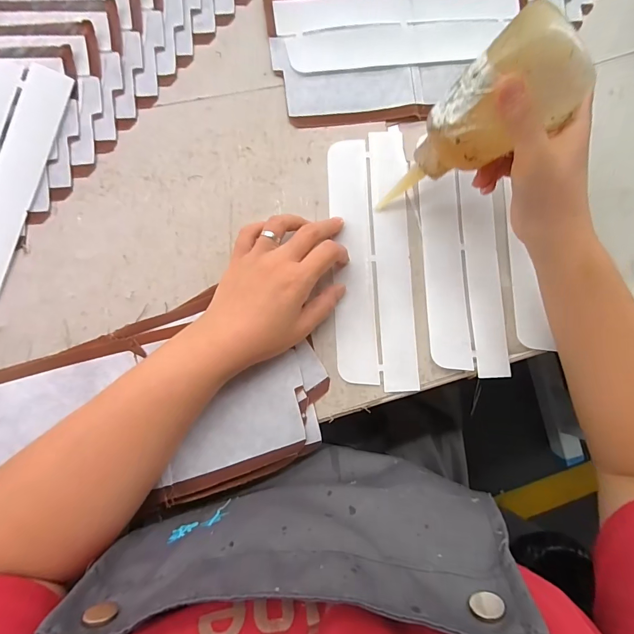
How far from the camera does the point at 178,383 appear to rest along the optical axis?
246mm

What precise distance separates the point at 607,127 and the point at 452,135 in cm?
22.9

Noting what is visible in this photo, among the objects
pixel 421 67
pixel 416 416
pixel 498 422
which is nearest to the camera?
pixel 421 67

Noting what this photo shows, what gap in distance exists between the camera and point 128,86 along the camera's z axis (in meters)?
0.32

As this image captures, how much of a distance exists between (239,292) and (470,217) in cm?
22.0

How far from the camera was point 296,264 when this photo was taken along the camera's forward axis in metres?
0.27

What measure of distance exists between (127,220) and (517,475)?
1191 millimetres

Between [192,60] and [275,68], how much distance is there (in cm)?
7.3

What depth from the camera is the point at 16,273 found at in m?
0.30

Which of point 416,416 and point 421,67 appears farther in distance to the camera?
point 416,416

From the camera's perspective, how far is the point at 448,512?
21.3 cm

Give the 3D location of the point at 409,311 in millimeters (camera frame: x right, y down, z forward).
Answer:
(82, -5, 321)

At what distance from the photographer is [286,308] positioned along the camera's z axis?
0.26 m

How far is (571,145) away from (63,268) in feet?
1.28

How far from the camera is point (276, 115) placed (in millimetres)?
326

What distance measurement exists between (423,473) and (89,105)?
394 millimetres

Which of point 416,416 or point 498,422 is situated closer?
point 416,416

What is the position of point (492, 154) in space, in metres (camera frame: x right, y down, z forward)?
(0.125, -0.115, 0.257)

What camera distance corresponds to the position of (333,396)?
1.008 ft

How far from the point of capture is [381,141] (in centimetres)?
33.1

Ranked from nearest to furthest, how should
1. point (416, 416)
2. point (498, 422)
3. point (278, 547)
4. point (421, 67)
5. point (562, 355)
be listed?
point (278, 547), point (562, 355), point (421, 67), point (416, 416), point (498, 422)

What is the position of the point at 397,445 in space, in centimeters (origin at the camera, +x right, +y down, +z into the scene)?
(10.6, 16.7, 47.8)

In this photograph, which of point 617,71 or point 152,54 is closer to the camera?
point 152,54
